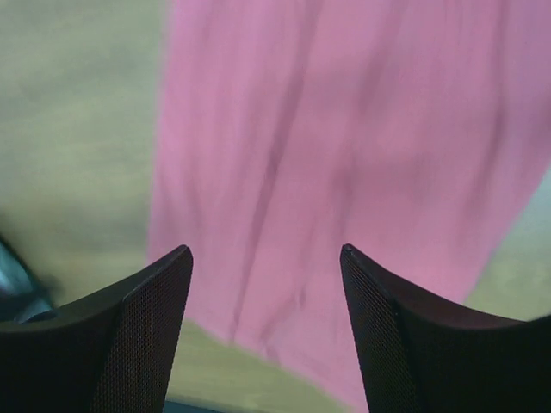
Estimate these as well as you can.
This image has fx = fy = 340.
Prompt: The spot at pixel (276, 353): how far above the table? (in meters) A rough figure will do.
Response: ~0.00m

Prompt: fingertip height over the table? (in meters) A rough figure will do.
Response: ~0.12m

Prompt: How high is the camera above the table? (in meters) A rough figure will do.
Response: ~0.23m

